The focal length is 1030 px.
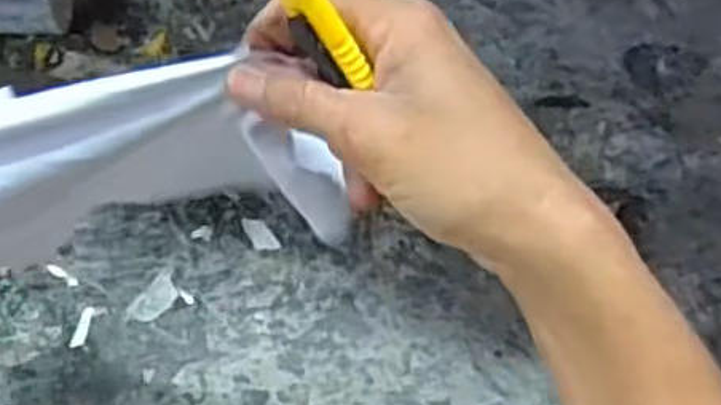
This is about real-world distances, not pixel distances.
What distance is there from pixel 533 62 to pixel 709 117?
17.3 centimetres

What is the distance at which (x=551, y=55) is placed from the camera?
1091 millimetres

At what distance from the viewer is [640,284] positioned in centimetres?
33.5

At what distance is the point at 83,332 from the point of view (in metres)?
0.901

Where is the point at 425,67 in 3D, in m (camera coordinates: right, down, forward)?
(0.021, -0.045, 0.348)

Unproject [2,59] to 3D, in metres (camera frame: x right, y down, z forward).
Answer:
(-0.368, -0.148, 1.018)

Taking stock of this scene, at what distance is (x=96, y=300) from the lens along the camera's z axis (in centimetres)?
91.6

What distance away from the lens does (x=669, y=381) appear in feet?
1.092

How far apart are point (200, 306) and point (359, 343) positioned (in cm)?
14.7

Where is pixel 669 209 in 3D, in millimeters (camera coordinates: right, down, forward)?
(290, 7, 1041)

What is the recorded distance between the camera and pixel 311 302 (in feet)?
3.088

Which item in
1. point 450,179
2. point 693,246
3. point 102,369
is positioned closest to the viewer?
point 450,179

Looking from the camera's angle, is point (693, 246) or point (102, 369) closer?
point (102, 369)

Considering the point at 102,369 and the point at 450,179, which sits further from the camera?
the point at 102,369

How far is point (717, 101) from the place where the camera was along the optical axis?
1.078m

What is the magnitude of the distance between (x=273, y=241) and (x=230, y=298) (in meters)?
0.069

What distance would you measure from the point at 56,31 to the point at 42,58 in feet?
0.104

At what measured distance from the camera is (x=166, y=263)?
0.939 m

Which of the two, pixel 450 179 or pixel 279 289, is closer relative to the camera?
pixel 450 179

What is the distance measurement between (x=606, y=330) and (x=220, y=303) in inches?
24.75

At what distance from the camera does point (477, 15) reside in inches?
43.31

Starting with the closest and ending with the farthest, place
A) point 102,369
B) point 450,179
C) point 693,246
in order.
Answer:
1. point 450,179
2. point 102,369
3. point 693,246

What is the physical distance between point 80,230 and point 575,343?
68.6 cm
